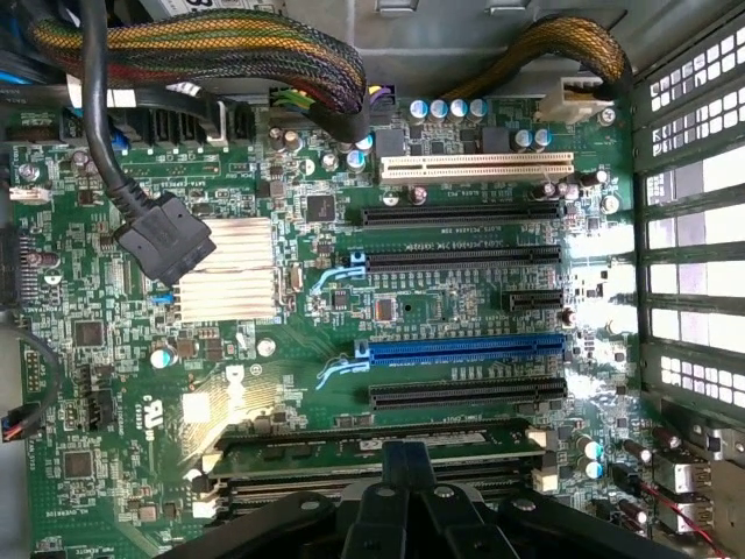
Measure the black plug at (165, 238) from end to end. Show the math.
Real size ≈ 2.4 cm
Edge pixels: (140, 212), (193, 267)
Size in pixels = sqrt((193 - 140)^2 + (267 - 212)^2) = 76 px
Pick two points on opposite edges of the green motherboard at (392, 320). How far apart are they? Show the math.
Real size ≈ 27.3 cm
Edge pixels: (50, 341), (634, 306)
Size in pixels = sqrt((634 - 50)^2 + (341 - 306)^2) = 585 px
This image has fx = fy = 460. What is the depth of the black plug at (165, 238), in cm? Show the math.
Depth = focal length * real size / size in pixels = 460 * 2.4 / 76 = 14.5 cm
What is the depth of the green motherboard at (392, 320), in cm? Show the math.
Depth = focal length * real size / size in pixels = 460 * 27.3 / 585 = 21.5 cm
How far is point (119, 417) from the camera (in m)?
0.206
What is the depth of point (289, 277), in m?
0.210
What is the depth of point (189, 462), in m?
0.208
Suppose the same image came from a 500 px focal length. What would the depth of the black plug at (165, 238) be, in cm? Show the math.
Depth = focal length * real size / size in pixels = 500 * 2.4 / 76 = 15.8 cm
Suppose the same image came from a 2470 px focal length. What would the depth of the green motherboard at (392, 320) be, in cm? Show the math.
Depth = focal length * real size / size in pixels = 2470 * 27.3 / 585 = 115.3 cm
